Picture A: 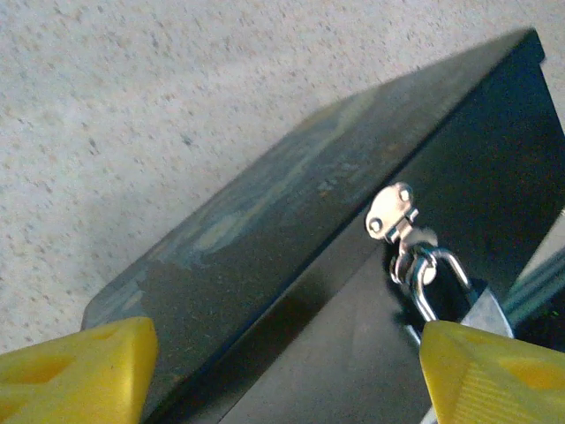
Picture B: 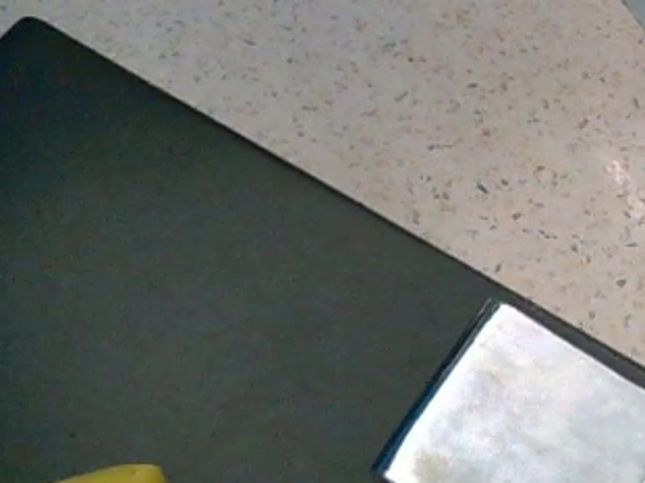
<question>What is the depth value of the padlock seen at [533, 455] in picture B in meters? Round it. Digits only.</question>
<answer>0.09</answer>
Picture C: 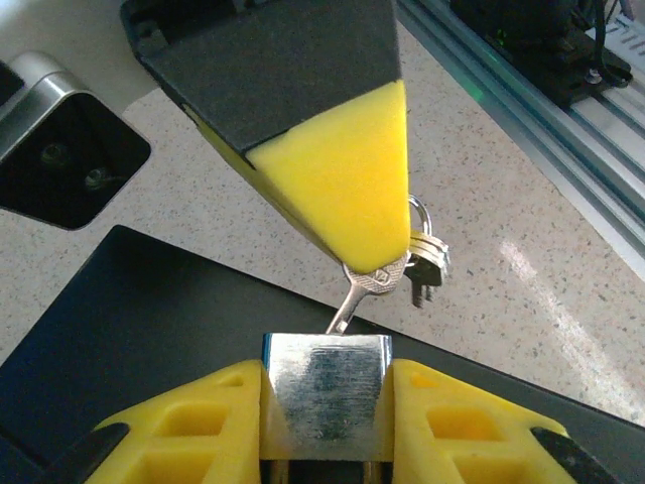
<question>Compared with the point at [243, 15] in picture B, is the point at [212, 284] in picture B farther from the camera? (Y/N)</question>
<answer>N.</answer>
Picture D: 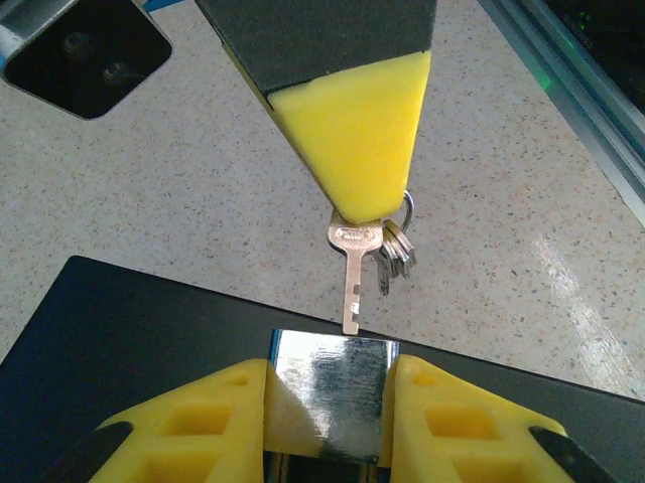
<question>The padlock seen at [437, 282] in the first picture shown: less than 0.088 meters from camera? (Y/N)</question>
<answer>N.</answer>
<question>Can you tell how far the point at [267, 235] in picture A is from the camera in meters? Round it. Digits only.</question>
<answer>0.14</answer>
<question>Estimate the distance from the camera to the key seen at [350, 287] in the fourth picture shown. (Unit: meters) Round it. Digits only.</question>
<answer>0.10</answer>
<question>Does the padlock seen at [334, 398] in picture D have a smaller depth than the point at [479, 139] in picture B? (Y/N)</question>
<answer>Y.</answer>
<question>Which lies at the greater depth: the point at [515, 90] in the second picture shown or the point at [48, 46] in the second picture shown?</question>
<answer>point at [515, 90] in the second picture shown</answer>
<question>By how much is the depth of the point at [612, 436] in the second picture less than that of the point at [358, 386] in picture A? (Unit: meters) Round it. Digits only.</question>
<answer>0.03</answer>
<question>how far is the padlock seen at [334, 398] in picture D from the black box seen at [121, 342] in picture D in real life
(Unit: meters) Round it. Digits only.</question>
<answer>0.08</answer>
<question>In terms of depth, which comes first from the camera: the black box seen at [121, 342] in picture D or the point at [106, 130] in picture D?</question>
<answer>black box seen at [121, 342] in picture D</answer>
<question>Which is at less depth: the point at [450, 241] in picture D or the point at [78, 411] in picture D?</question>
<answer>point at [78, 411] in picture D</answer>
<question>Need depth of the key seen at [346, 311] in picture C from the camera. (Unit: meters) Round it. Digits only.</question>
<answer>0.09</answer>
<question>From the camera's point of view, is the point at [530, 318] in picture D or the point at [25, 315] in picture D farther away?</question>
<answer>point at [25, 315] in picture D</answer>
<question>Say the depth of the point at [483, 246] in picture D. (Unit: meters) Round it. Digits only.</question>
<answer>0.29</answer>
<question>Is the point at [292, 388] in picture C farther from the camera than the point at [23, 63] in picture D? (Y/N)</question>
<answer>N.</answer>
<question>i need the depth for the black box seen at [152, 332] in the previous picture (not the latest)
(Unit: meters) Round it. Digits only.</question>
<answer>0.12</answer>
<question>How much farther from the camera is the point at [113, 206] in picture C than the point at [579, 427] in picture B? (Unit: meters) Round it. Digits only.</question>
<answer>0.31</answer>
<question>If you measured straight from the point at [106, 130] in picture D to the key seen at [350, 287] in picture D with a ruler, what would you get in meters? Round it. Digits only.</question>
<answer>0.44</answer>
